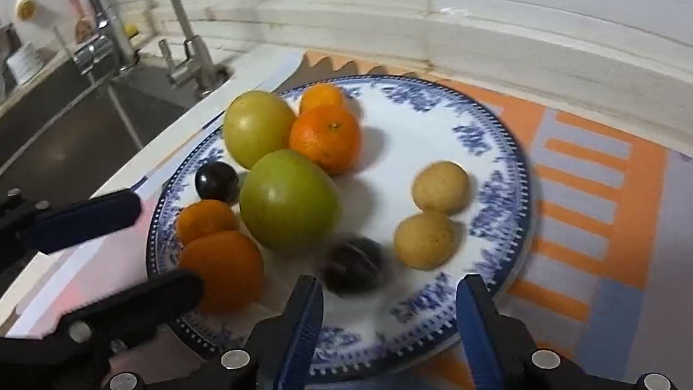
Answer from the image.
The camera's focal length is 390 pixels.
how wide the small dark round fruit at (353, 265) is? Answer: Approximately 27 millimeters
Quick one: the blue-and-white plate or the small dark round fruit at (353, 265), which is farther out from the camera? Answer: The blue-and-white plate
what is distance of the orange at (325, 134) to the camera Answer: Approximately 206 millimeters
